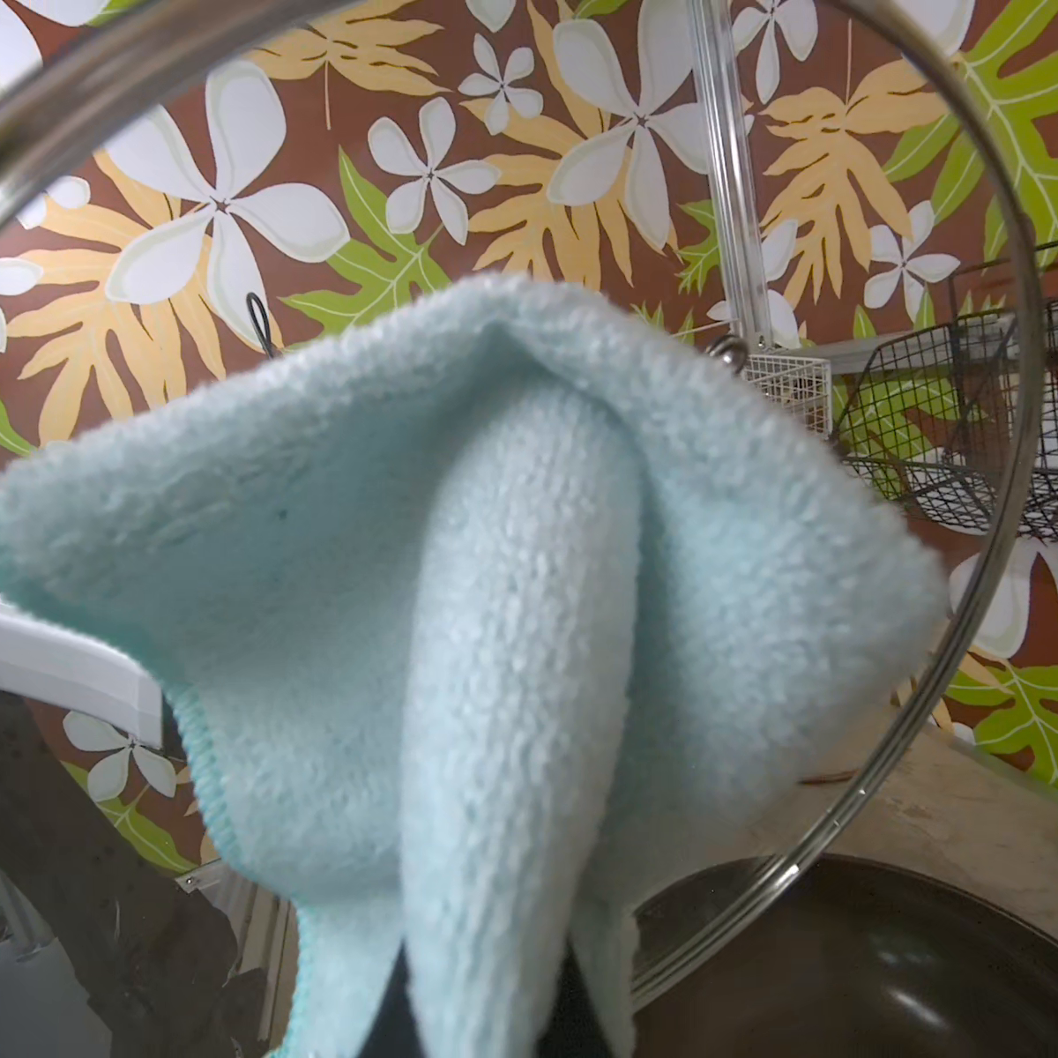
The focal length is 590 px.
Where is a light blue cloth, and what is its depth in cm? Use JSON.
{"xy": [512, 600], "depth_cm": 6.6}
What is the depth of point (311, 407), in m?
0.069
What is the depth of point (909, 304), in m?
0.584
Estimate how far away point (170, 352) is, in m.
0.663
